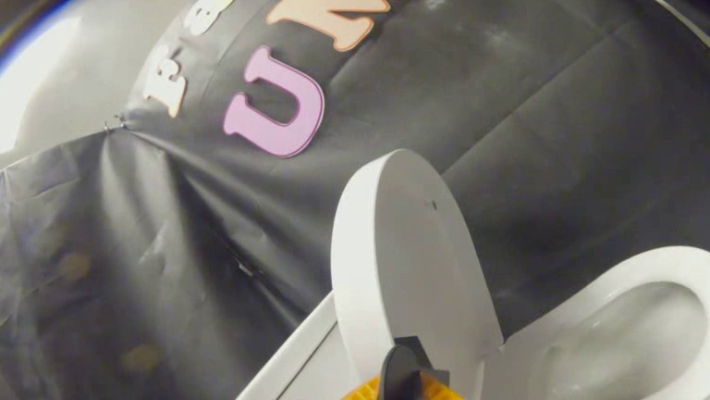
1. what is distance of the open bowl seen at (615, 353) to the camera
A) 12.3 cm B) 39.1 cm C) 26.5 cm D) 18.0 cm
C)
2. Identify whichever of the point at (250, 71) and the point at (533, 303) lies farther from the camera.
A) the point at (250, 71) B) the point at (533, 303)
A)
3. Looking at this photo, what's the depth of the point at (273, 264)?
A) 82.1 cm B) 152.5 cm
A)
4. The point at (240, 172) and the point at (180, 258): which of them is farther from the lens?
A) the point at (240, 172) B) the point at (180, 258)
A)
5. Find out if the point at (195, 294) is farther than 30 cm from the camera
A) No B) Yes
B)
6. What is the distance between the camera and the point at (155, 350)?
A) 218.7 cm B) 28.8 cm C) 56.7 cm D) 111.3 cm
C)
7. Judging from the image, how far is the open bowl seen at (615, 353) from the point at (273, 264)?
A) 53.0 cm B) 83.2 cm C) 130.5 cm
B)
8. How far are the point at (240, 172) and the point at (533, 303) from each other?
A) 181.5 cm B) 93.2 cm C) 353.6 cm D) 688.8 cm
B)
